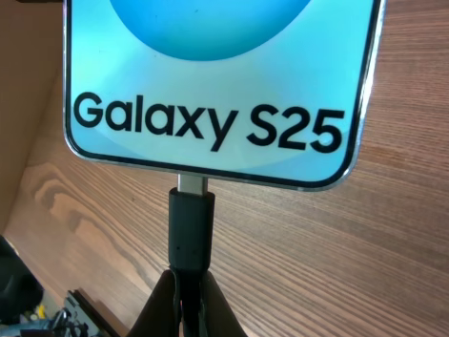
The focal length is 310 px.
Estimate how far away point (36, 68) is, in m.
0.778
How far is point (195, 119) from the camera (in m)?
0.074
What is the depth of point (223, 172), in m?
0.074
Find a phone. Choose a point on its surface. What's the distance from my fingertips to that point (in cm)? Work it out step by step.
Where the fingertips would meet: at (188, 284), depth ≈ 9.5 cm
Phone: at (217, 86), depth ≈ 7.1 cm
Forward = object depth − fingertip depth = 7.1 − 9.5 = -2.4 cm
Right of the fingertips ≈ 0.7 cm
Down from the fingertips ≈ -5.4 cm
Straight-line distance = √(forward² + right² + down²) = √((-2.4)² + 0.7² + (-5.4)²) = 6.0 cm
